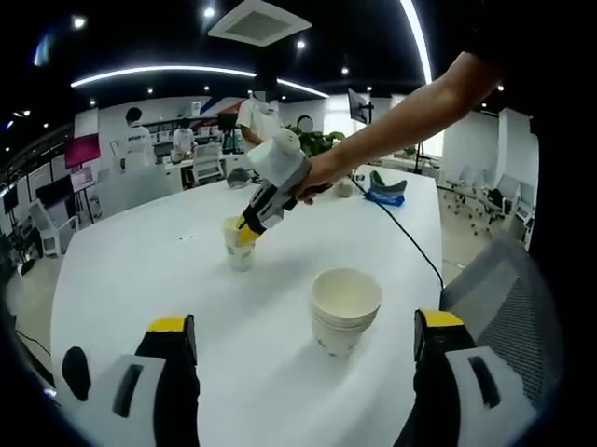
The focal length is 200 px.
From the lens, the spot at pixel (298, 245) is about 1.6 ft away.
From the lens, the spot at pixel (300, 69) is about 12.2 ft away.
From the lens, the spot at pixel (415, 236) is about 1.7 ft away.
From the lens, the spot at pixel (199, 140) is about 15.1 ft away.
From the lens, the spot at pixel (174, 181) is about 7.7 ft away.
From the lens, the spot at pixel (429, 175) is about 9.1 ft away.
